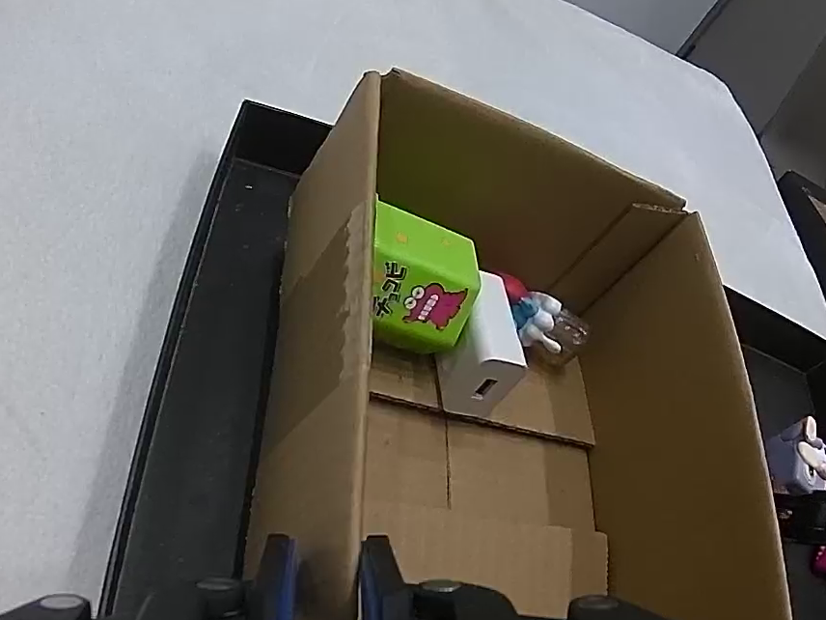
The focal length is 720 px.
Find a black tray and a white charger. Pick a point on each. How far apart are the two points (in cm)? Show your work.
Black tray: pixel (201, 431), depth ≈ 25.3 cm
White charger: pixel (480, 370), depth ≈ 26.8 cm
Difference in the image plane ≈ 10.4 cm
Depth difference = 26.8 - 25.3 = 1.5 cm
Straight-line distance = √(difference in the image plane² + depth difference²) = √(10.4² + 1.5²) = 10.5 cm
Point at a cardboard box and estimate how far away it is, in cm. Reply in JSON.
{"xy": [619, 470], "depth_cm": 28.5}
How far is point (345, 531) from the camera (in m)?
0.151
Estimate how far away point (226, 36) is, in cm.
39.2
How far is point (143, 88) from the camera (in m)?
0.343
